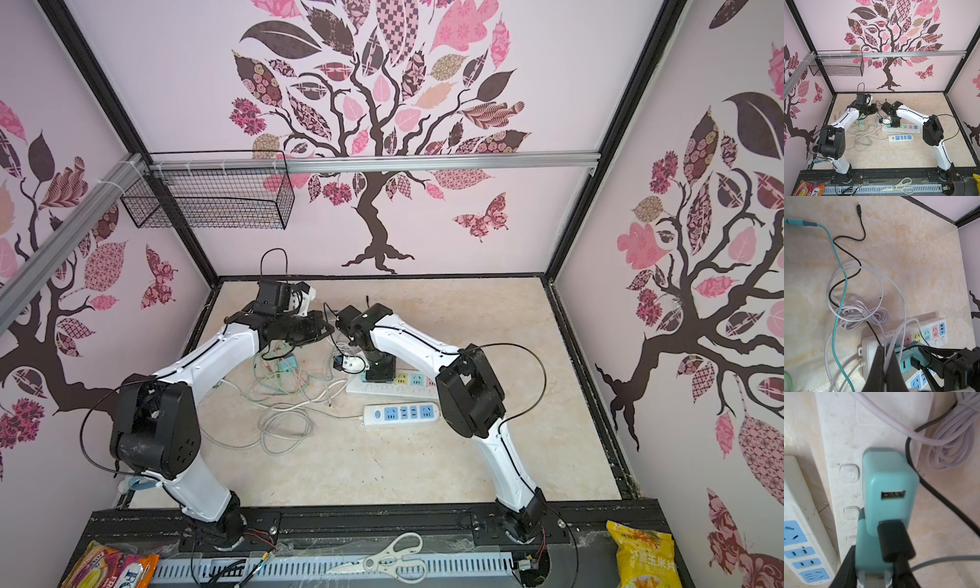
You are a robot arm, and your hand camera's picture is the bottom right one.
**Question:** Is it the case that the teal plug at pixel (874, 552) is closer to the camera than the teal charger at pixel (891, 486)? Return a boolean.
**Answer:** False

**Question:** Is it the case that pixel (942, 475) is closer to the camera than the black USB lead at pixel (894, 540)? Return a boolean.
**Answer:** False

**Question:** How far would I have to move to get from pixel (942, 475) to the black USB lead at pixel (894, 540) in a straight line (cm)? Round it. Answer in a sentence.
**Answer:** A string stretched from pixel (942, 475) to the black USB lead at pixel (894, 540) would measure 13 cm.

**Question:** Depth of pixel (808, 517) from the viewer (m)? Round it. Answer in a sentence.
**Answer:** The range from the camera to pixel (808, 517) is 0.12 m.

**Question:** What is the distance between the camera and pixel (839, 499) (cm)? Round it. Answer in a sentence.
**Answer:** The camera sees pixel (839, 499) at a depth of 11 cm.

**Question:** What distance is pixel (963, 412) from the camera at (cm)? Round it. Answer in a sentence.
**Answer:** The distance from the camera to pixel (963, 412) is 10 cm.

